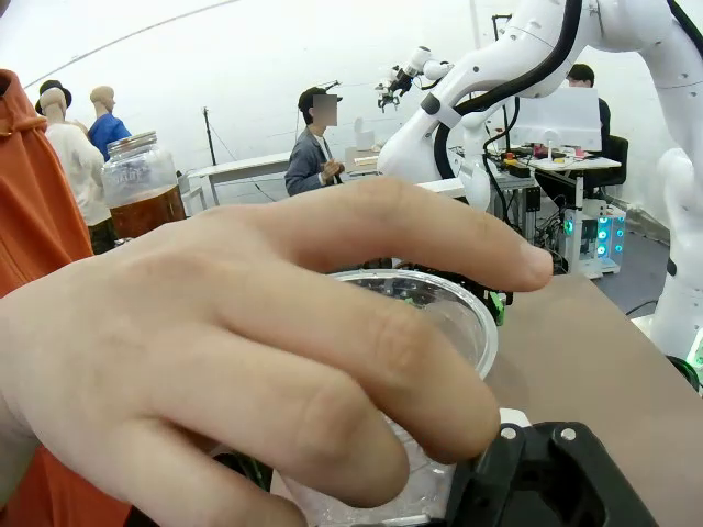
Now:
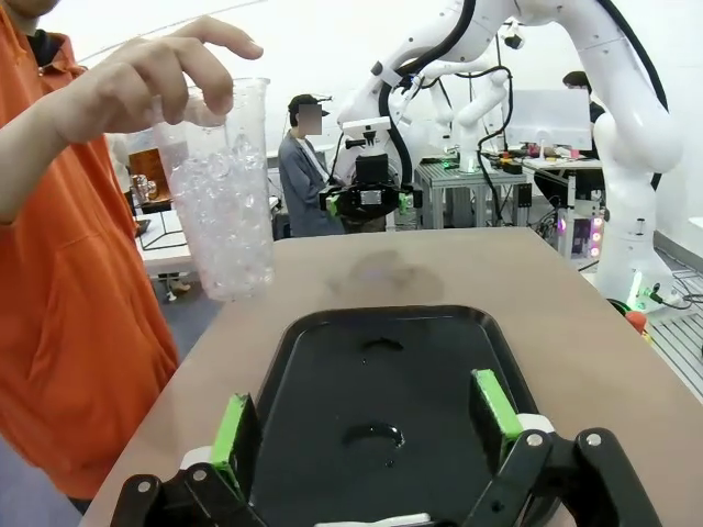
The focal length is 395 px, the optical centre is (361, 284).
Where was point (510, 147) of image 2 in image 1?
[512, 146]
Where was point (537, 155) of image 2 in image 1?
[544, 156]
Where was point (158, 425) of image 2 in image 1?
out of view
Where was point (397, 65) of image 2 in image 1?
[456, 101]
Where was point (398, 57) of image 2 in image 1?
[459, 92]
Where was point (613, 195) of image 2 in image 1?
[680, 248]
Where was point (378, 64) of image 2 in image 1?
[434, 99]
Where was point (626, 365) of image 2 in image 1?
out of view
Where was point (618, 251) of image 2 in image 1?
[683, 307]
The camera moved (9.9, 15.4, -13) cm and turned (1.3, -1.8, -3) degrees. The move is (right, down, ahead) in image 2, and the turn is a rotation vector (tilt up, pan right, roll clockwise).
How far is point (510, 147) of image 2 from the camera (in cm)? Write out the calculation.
Match in image 1: (512, 146)
Lens distortion: too large to triangulate
Estimated depth: about 264.1 cm
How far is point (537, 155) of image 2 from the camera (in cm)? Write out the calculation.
Match in image 1: (544, 156)
Lens distortion: too large to triangulate
Estimated depth: about 229.4 cm
